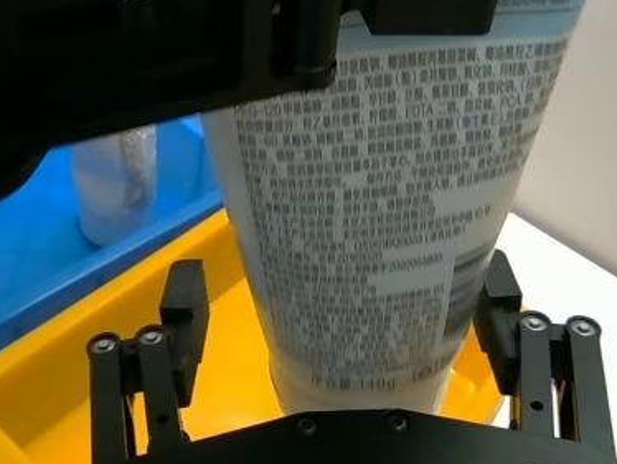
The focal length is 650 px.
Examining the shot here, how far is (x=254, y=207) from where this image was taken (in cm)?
10.9

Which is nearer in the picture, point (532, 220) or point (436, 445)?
point (436, 445)

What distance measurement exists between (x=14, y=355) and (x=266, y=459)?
0.230 meters

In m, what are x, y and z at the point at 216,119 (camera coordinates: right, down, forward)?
(-0.014, -0.018, 0.101)

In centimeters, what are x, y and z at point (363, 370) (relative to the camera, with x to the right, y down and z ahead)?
(1.1, 2.8, 13.3)

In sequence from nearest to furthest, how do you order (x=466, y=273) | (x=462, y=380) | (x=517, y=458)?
1. (x=517, y=458)
2. (x=466, y=273)
3. (x=462, y=380)

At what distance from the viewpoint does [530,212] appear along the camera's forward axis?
1.816 feet

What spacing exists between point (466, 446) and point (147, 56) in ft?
0.235

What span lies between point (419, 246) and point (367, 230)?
1.1cm

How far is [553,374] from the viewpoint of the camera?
13.3 centimetres

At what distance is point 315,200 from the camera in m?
0.117

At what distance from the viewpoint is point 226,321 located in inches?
15.84

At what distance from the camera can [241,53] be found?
7.8 centimetres

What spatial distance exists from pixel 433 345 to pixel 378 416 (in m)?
0.034

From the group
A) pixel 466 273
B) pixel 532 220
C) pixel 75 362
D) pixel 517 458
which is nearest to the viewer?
pixel 517 458

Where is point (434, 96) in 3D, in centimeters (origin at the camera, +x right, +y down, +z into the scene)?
(2.1, -2.2, 10.4)

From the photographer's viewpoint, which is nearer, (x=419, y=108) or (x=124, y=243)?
(x=419, y=108)

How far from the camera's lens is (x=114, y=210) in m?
0.392

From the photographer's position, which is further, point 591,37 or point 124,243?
point 591,37

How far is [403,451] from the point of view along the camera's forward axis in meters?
0.099

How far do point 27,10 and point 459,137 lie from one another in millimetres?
72

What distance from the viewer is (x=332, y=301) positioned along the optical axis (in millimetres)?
132
